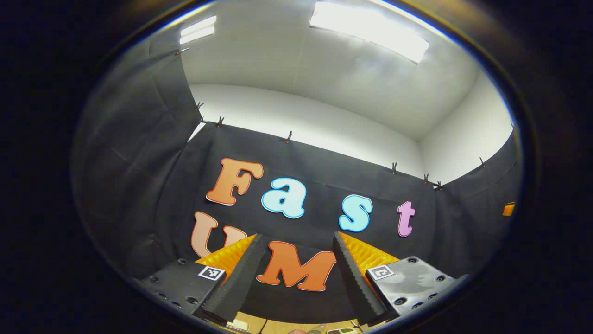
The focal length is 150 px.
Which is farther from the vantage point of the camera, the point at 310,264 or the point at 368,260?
the point at 310,264

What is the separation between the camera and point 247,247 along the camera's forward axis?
10.2 centimetres

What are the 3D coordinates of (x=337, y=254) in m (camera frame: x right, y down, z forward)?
(0.036, 0.087, 0.106)

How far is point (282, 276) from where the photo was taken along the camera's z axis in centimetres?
40.4

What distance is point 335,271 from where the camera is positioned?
398mm

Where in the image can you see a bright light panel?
(370, 30)

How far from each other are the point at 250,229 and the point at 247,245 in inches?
17.85

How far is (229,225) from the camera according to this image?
0.508 m

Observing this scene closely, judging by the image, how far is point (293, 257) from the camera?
1.432 feet

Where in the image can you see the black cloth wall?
(139, 185)

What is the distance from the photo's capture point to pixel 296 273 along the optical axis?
40.6 cm

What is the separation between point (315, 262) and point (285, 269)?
0.379 feet

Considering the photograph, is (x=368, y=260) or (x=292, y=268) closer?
(x=368, y=260)

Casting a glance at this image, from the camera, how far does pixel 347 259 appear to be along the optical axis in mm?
82

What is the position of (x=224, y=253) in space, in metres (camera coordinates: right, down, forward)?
(-0.056, 0.075, 0.086)

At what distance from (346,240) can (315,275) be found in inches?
18.58

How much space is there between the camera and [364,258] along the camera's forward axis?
78 millimetres

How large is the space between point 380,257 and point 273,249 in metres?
0.479
